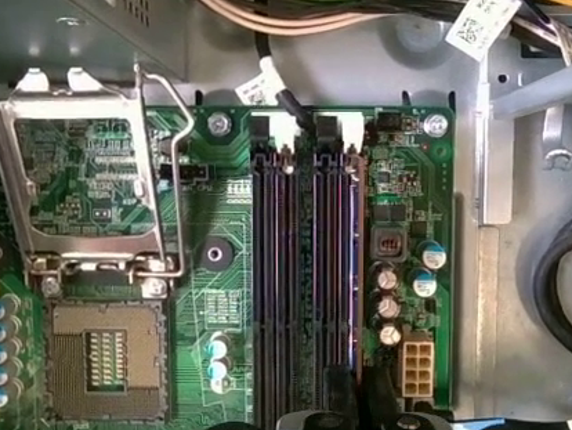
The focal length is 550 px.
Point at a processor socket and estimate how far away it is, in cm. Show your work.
Location: (105, 353)
Edges: (107, 304), (107, 418)
Apparent size = 418 - 304 = 114 px
Physical size ≈ 3.9 cm
Depth = focal length × physical size / apparent size = 550 × 3.9 / 114 = 18.8 cm
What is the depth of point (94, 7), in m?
0.112
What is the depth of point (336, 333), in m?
0.172
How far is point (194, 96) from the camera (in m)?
0.190
